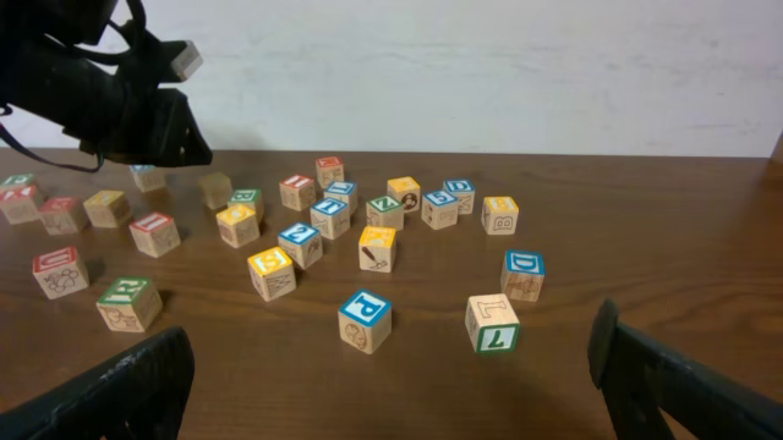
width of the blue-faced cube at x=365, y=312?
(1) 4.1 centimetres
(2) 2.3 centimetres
1
